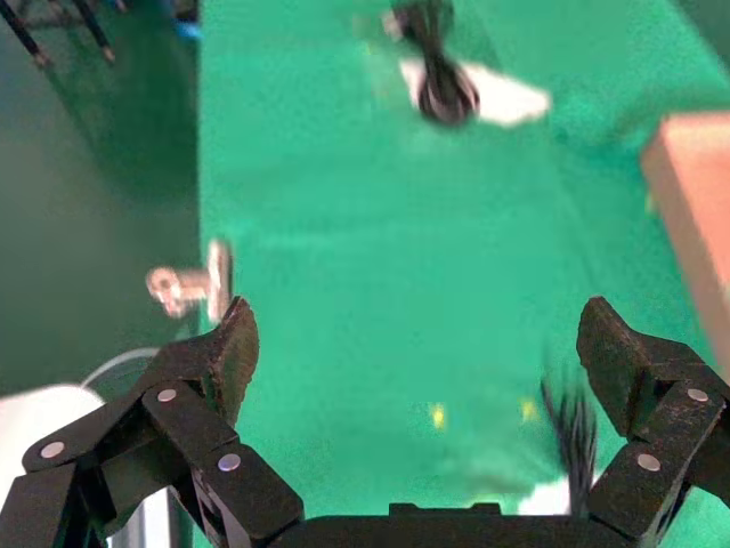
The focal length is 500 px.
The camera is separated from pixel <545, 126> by 0.508 meters.
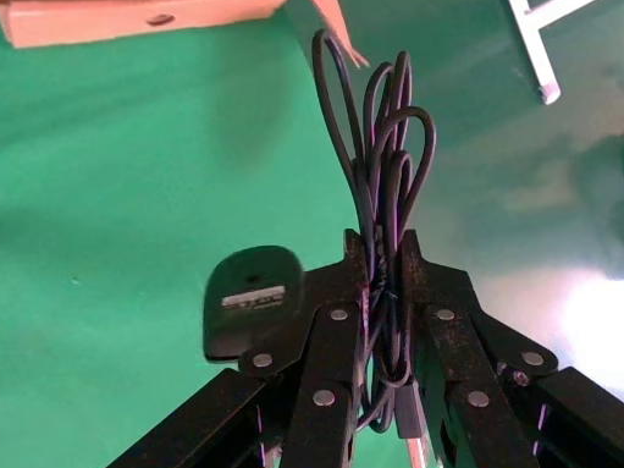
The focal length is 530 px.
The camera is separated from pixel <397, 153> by 0.147 meters.
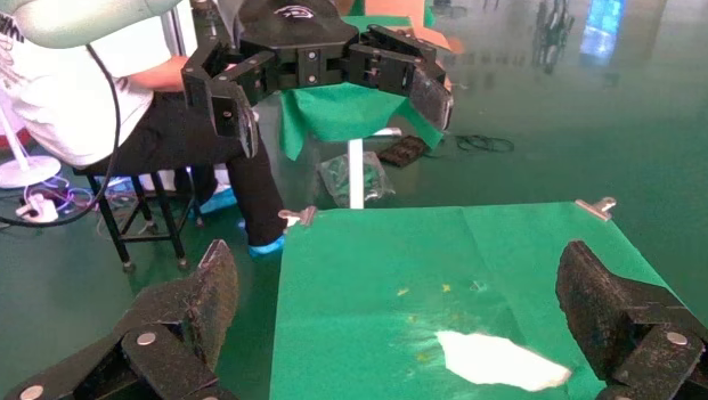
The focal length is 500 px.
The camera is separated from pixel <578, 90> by 3.086 meters.
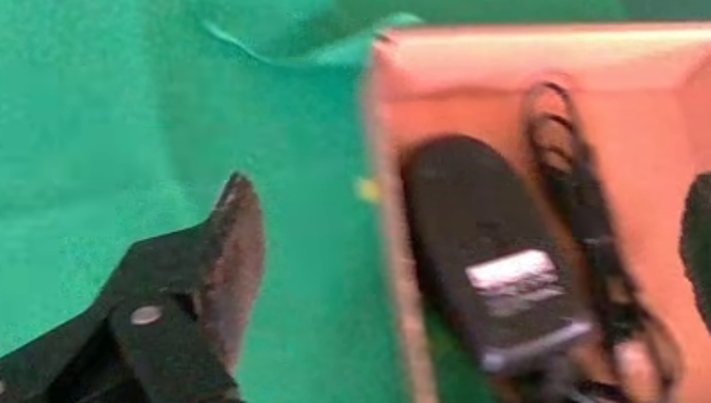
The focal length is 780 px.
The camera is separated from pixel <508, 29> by 0.321 meters.
